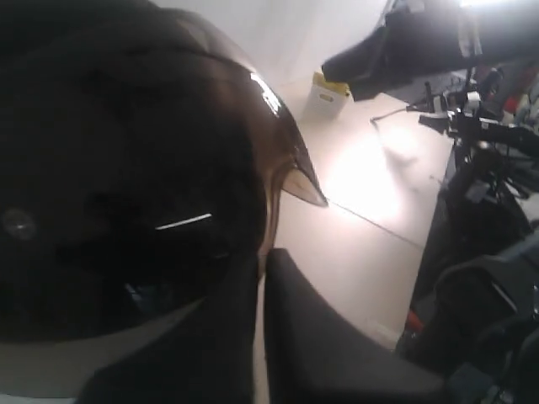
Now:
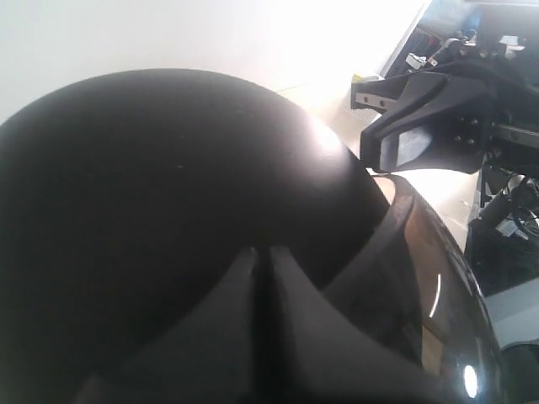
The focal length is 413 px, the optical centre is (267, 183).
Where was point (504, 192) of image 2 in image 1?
[467, 160]
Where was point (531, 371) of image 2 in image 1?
[470, 297]
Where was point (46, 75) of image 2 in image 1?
out of view
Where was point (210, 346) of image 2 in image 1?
on the gripper
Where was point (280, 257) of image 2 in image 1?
on the gripper
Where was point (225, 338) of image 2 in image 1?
on the gripper
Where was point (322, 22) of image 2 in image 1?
[274, 25]
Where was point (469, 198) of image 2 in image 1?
[438, 175]
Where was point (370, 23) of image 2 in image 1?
[327, 26]
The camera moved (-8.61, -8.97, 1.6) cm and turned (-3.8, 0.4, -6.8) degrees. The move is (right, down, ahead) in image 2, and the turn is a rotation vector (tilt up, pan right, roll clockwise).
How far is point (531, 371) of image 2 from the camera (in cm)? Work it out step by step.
In image 1: (470, 297)
Lens distortion: small
With the camera's turn undone = (470, 297) rotated by (3.8, -0.4, 6.8) degrees = (450, 290)
Parallax in x = 450 - 531 = -81 px
Pixels from centre = 450 - 267 = 183 px
Depth = (focal length × move right - pixels from centre × move ahead) / parallax = (413 × (-8.61) - 183 × 1.6) / (-81) = (-3555.93 - 292.8) / (-81) = -3848.73 / (-81) = 47.5 cm
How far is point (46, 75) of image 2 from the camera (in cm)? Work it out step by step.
In image 1: out of view, so can't triangulate
Estimated depth ≈ 59.4 cm
